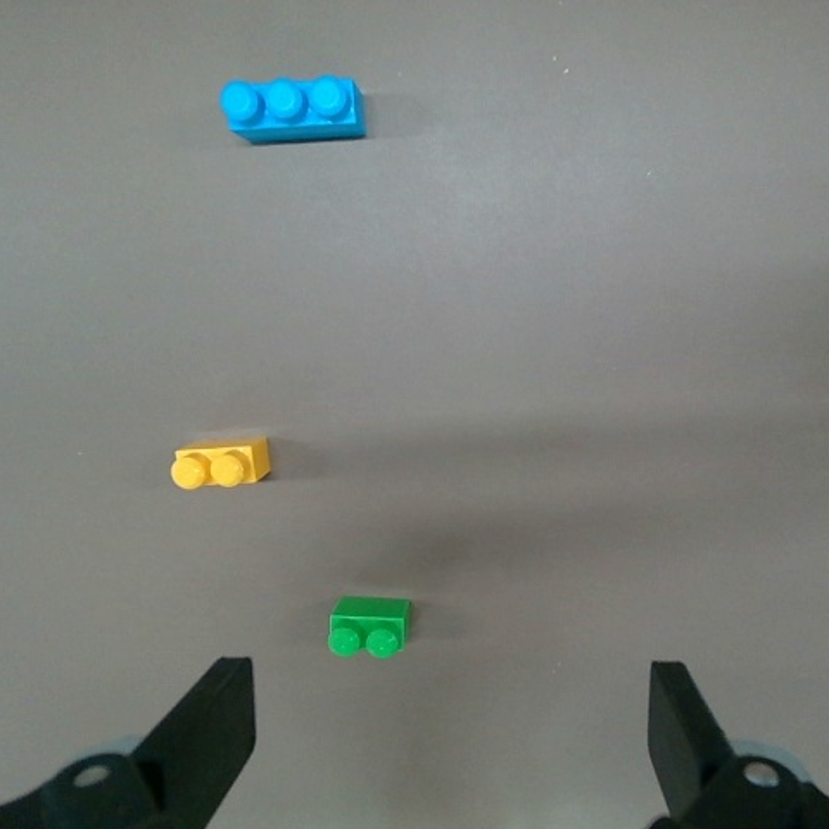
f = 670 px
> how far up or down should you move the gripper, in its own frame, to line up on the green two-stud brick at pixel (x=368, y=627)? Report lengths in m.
0.145 down
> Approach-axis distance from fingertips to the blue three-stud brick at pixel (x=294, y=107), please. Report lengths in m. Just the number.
0.337
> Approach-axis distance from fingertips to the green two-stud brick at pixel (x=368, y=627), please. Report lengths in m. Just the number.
0.386
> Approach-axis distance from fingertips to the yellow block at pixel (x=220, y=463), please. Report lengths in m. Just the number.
0.363
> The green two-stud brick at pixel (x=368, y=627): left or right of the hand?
left
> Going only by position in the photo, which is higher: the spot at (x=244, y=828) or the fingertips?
The fingertips.
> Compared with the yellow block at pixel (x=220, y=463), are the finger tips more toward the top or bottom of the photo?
Bottom.
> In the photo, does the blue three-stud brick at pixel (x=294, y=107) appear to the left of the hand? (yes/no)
Yes.
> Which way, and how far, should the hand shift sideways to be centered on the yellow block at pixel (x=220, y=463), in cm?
20.9 to the left
